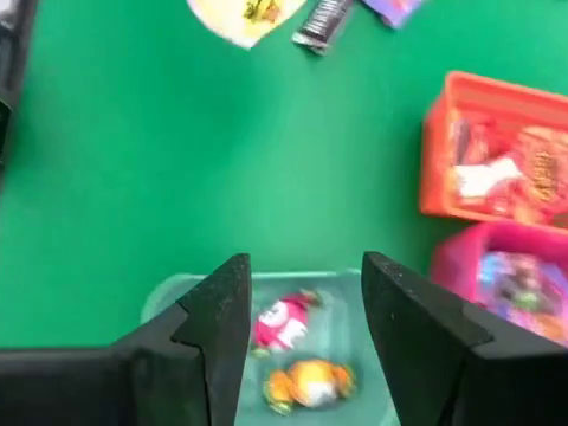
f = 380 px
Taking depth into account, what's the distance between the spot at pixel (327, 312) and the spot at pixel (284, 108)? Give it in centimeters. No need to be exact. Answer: 17 cm
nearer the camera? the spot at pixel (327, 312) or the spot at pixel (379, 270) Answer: The spot at pixel (379, 270)
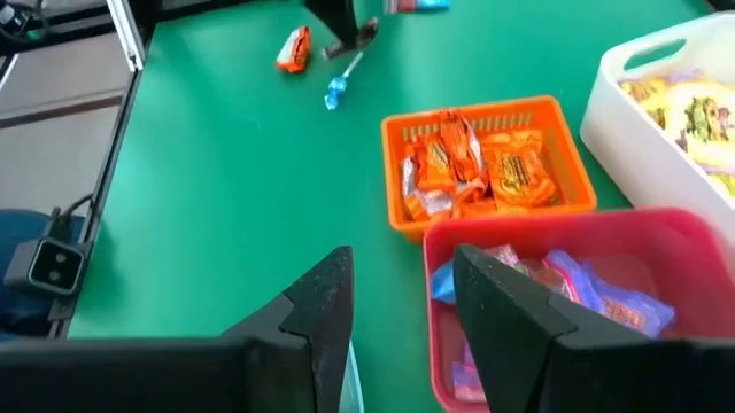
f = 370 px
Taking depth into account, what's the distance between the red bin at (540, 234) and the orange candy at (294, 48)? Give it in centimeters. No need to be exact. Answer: 36 cm
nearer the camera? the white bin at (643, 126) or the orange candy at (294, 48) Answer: The white bin
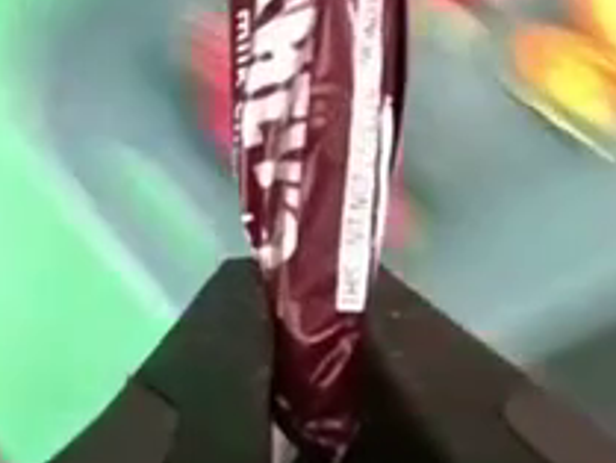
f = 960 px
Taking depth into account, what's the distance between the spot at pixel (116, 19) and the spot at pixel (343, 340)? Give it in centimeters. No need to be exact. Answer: 14 cm
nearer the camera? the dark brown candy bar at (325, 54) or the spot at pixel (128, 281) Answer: The dark brown candy bar at (325, 54)
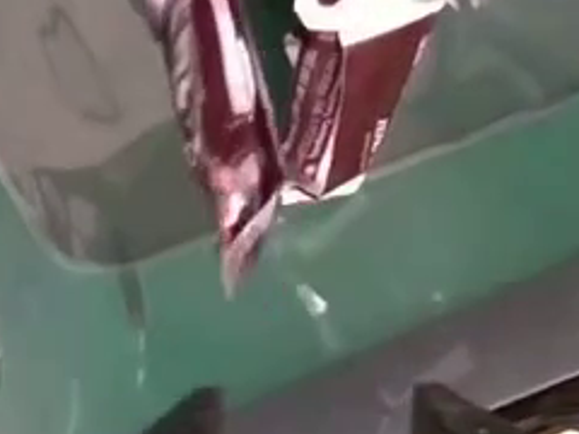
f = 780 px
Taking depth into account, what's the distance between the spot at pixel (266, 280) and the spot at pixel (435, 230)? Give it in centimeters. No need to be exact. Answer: 5 cm
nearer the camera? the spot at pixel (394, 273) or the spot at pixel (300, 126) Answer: The spot at pixel (300, 126)
